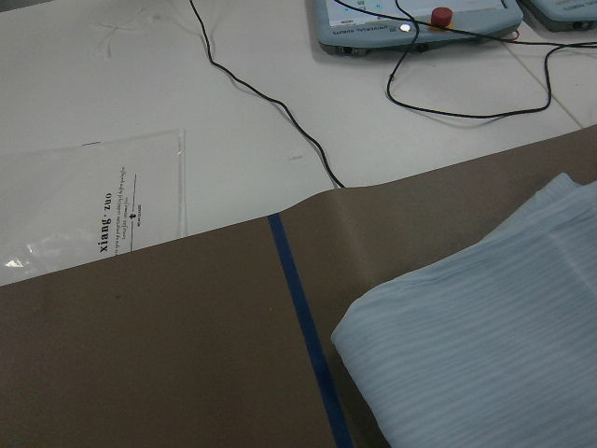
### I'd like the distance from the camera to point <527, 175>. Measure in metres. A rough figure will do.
~0.37 metres

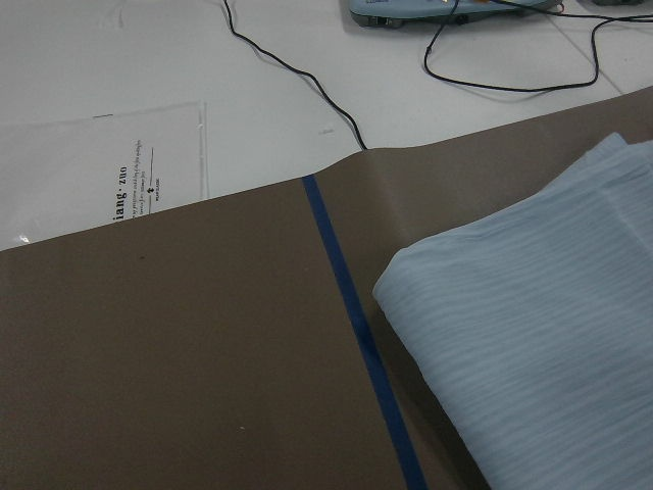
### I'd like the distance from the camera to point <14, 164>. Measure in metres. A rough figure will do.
~0.55 metres

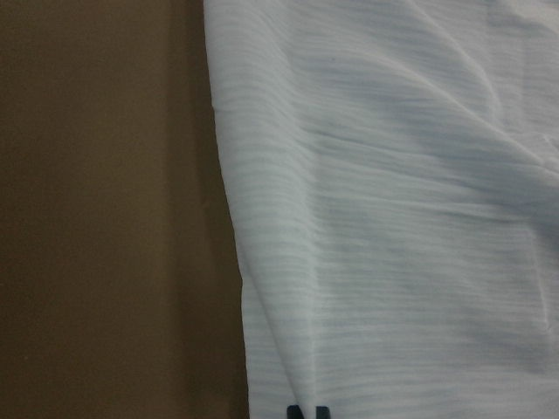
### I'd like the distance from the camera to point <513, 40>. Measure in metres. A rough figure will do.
~0.26 metres

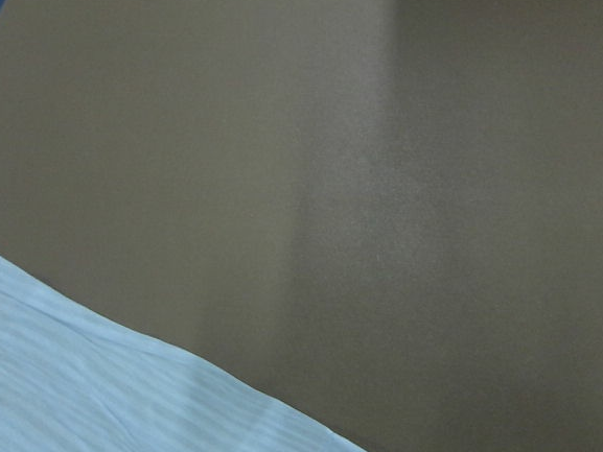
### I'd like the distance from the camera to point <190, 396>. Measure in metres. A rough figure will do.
~0.21 metres

